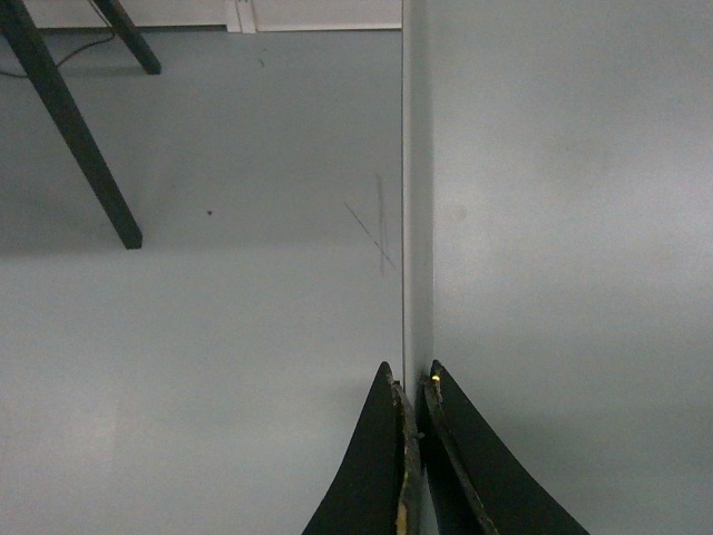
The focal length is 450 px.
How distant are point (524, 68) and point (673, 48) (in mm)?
50

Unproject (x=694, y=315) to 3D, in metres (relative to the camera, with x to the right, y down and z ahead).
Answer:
(0.088, 0.010, 0.119)

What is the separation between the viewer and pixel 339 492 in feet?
0.211

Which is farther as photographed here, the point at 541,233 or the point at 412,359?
the point at 541,233

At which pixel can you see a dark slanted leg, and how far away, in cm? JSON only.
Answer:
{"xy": [72, 127], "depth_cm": 82.4}

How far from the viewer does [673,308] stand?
117mm

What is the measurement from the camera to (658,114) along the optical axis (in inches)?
4.86

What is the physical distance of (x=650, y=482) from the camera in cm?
10.5

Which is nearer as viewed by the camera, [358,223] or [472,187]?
[472,187]

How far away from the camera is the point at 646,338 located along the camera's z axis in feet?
0.372

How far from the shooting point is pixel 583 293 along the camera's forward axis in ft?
0.354

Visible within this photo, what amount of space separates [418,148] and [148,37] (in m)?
1.505

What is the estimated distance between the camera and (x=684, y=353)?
0.116 metres

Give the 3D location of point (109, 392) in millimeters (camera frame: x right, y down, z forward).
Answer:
(-516, 234, 911)

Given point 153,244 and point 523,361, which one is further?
point 153,244

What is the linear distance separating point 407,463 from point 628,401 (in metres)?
0.063

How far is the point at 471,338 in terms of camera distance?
0.107 m

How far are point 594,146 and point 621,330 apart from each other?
0.158ft
